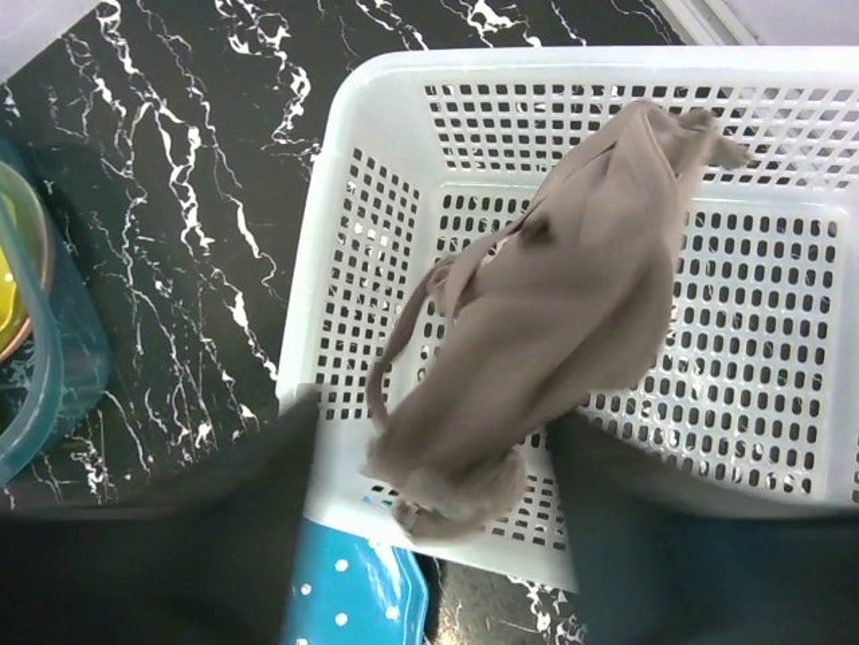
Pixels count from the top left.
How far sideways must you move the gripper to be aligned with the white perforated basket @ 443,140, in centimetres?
Right 0.8 cm
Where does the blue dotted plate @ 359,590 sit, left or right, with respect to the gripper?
Left
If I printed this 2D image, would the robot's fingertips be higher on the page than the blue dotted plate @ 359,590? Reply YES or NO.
YES
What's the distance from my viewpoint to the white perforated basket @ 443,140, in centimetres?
34.3 cm
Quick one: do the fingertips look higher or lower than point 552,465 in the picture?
Higher
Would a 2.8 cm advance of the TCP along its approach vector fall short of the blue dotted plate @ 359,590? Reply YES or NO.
NO
